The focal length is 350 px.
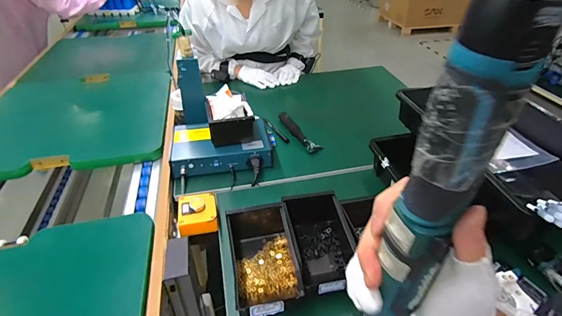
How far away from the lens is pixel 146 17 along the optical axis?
1.810 m

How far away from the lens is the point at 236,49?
3.897ft

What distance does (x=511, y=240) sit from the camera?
620 mm

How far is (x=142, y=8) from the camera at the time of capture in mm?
1903

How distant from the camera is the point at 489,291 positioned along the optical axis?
0.211 metres

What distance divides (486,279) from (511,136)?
0.718 metres

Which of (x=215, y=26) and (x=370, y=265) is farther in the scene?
(x=215, y=26)

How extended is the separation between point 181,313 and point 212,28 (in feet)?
2.862

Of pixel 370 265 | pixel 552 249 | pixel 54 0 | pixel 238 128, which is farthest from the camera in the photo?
pixel 54 0

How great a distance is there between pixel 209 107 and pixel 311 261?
17.66 inches

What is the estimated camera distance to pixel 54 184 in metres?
1.342

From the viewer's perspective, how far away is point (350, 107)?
1.176 metres

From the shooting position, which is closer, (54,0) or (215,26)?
(215,26)

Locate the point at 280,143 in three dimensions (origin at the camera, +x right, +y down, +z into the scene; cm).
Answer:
(-0.1, -3.9, 92.5)

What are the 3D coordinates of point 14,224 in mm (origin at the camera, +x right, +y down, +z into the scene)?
(-865, 214, 1195)

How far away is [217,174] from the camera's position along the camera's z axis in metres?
0.811

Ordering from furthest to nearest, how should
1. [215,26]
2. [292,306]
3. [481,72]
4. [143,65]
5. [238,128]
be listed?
[143,65] → [215,26] → [238,128] → [292,306] → [481,72]

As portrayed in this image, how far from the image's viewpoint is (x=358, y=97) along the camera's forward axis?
3.867 feet

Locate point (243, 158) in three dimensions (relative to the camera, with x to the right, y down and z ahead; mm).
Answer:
(-86, -1, 812)

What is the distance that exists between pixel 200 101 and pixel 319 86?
48.5cm

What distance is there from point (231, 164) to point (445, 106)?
68.3 centimetres

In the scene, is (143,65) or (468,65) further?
(143,65)

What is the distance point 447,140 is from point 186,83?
824 mm
